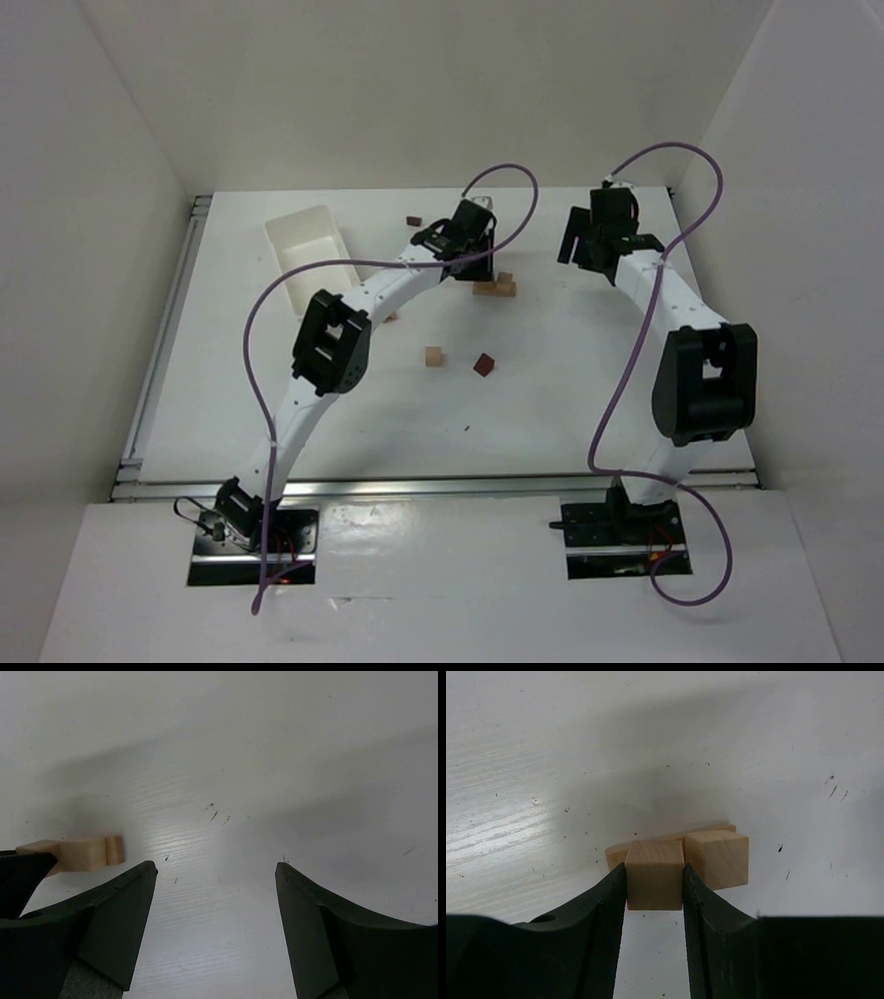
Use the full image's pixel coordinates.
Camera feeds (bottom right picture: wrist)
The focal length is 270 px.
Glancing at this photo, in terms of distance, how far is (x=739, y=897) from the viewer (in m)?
0.21

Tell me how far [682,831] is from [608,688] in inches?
3.99

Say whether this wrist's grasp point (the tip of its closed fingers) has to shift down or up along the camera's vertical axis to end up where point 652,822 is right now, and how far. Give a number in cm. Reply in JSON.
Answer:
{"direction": "up", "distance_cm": 2.7}

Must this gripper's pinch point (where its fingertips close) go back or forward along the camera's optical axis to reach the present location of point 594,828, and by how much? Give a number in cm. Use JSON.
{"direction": "forward", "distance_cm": 2.2}

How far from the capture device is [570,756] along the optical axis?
160 mm

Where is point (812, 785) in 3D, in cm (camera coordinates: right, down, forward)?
(12.0, -4.2, 21.7)

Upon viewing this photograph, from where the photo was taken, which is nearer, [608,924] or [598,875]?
[608,924]

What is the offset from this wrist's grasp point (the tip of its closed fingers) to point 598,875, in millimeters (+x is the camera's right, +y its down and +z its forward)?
(-38, 8, 28)

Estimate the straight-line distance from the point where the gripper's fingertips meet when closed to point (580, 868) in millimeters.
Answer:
54

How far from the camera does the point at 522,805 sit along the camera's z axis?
0.516 feet

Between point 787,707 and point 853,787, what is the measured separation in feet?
0.31

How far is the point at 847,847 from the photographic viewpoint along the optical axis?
0.784 ft

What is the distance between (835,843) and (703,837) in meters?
0.15

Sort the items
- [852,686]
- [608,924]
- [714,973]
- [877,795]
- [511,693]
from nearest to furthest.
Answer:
[714,973]
[608,924]
[511,693]
[852,686]
[877,795]

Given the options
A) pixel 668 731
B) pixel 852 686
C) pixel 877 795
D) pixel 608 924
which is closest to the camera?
pixel 608 924

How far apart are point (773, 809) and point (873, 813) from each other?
11.0 centimetres

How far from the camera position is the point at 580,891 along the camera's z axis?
176 millimetres

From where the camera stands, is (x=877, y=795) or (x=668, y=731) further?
(x=877, y=795)

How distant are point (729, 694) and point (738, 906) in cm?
15.8

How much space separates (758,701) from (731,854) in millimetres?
117

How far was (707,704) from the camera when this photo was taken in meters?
0.18

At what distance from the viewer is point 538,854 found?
0.539ft

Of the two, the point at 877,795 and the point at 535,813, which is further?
the point at 877,795

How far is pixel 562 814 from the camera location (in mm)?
165

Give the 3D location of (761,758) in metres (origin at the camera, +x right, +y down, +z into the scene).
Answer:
(0.072, -0.059, 0.198)

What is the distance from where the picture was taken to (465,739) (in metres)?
0.14

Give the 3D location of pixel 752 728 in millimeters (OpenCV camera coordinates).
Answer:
(63, -79, 192)
